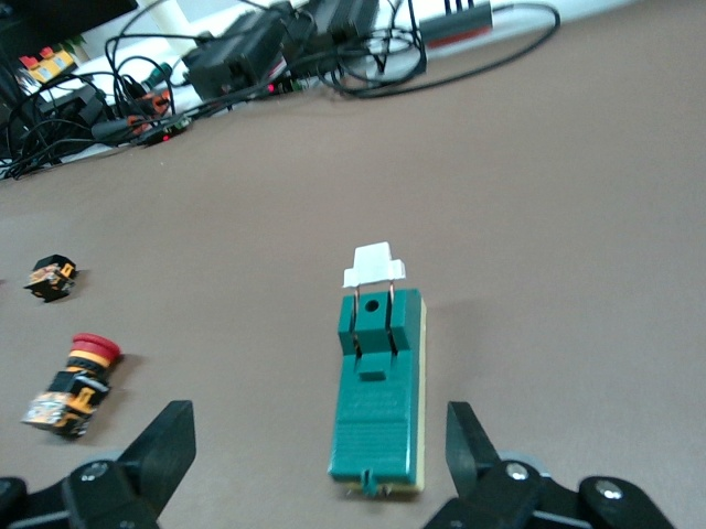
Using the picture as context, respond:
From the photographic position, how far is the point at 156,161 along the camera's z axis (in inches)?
24.53

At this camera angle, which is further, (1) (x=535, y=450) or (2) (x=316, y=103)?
(2) (x=316, y=103)

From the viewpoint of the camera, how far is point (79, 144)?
78.6cm

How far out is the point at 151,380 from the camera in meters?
0.336

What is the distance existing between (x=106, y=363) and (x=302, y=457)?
0.200m

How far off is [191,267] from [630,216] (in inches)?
14.69

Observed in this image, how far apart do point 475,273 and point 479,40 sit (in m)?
0.383

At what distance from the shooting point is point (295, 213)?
420 mm

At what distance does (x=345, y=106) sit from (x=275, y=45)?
0.883 feet

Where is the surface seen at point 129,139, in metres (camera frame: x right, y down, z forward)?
(-0.372, -0.213, 0.697)

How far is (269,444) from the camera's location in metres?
0.266

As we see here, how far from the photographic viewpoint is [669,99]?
350mm

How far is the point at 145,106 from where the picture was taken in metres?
0.743

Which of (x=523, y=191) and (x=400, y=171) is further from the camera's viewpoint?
(x=400, y=171)

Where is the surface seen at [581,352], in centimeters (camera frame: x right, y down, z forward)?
(12.7, 4.7, 23.8)

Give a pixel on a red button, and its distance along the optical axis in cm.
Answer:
[76, 380], 32.2 cm

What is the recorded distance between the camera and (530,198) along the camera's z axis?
32.9 cm

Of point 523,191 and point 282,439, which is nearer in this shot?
point 282,439

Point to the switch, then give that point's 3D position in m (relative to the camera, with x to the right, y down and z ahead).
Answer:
[377, 386], at (0.012, 0.064, 0.233)
